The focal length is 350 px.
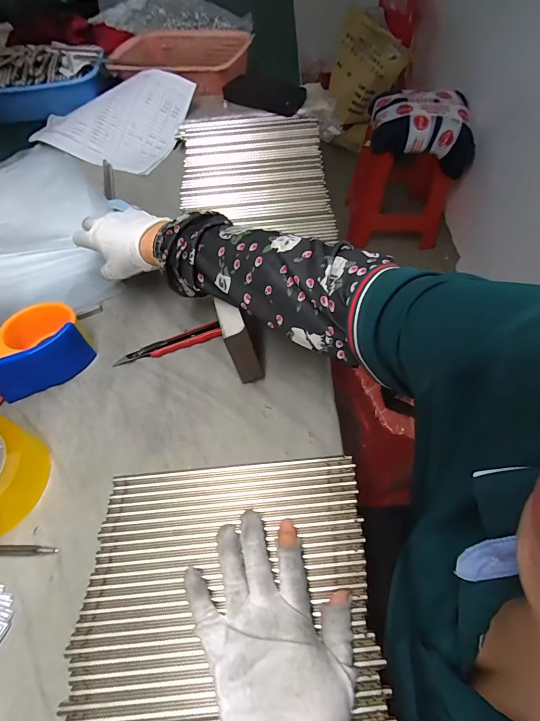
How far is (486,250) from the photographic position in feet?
4.422

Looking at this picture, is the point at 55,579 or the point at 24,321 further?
the point at 24,321

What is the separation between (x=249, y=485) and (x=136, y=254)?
26.6 centimetres

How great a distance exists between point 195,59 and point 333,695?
1.140 m

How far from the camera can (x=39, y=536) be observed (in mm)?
323

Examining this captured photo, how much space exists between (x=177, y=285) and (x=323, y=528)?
0.918 feet

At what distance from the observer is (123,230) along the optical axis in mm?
407

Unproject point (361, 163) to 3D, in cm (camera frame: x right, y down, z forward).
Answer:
(35.3, -76.0, 135.4)

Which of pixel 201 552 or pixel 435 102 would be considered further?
pixel 435 102

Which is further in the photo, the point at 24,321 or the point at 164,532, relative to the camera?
the point at 24,321

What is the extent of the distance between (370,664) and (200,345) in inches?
13.21

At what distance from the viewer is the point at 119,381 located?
1.336 ft

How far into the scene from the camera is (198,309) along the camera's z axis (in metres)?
0.454

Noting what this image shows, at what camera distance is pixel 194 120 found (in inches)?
26.05

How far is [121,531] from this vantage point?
31.8 centimetres

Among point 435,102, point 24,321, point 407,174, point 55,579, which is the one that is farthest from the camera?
point 407,174

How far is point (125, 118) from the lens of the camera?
2.181 ft

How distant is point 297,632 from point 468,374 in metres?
0.213

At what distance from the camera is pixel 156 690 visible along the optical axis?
0.849 feet

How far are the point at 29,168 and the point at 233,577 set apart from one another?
30.34 inches

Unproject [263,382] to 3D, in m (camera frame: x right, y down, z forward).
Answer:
(-0.007, 0.024, 0.396)

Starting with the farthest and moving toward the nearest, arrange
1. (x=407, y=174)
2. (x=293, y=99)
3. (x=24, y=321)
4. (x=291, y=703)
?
(x=407, y=174), (x=293, y=99), (x=24, y=321), (x=291, y=703)

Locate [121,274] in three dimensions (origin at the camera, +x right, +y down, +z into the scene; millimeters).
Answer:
(-174, -100, 415)
